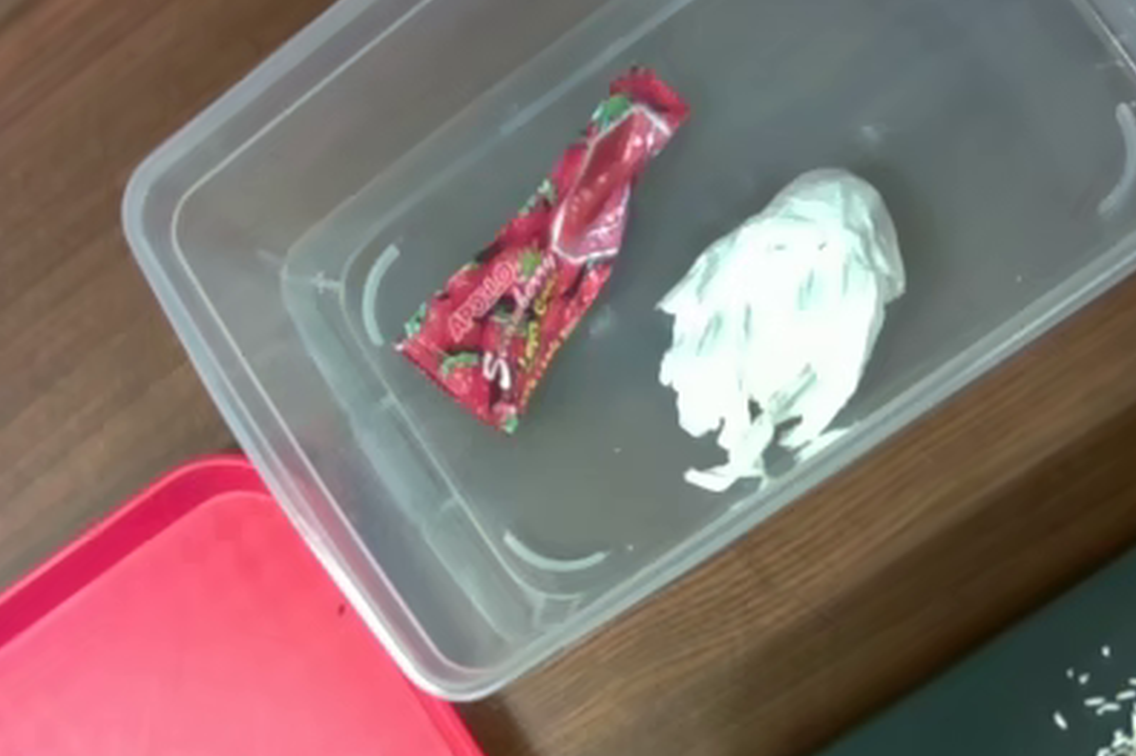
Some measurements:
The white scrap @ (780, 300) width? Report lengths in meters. 0.094 meters.
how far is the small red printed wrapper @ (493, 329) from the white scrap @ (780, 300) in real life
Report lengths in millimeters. 106 millimeters.
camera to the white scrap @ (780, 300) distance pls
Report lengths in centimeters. 31.8 centimeters.
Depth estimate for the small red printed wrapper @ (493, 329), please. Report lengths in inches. 13.6 inches.
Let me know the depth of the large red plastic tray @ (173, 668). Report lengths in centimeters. 37.4 centimeters.
